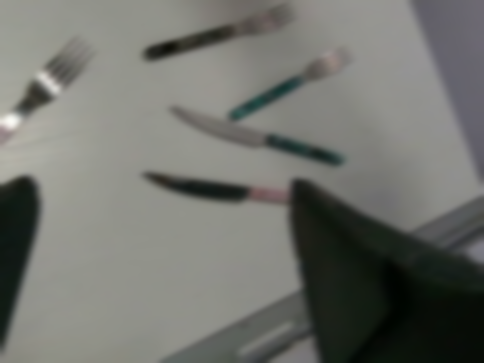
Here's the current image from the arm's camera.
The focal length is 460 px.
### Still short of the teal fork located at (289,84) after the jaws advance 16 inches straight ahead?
No

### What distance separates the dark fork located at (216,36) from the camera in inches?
19.3

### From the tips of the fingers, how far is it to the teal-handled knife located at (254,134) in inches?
13.8

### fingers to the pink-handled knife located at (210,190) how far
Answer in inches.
11.6

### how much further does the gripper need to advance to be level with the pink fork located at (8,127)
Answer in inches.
6.0

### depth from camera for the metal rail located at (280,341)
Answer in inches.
17.2

